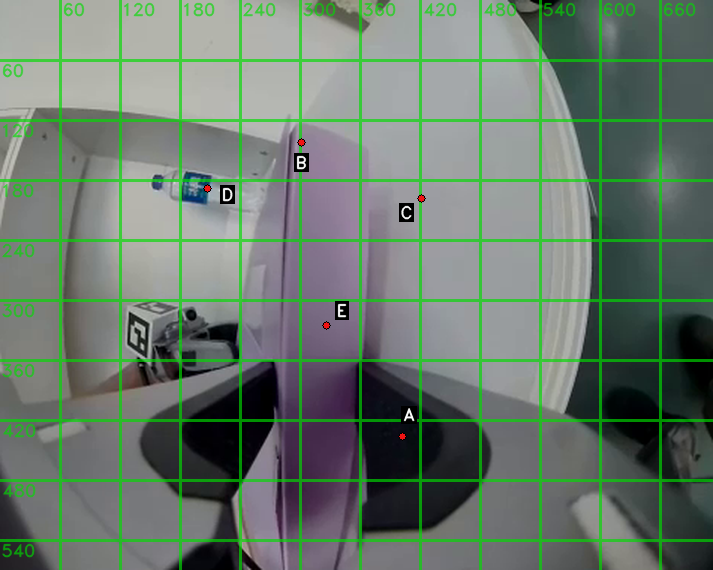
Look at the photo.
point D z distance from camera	355 mm.
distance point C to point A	97 mm.
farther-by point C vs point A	21 mm.
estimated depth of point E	102 mm.
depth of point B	88 mm.
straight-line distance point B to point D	394 mm.
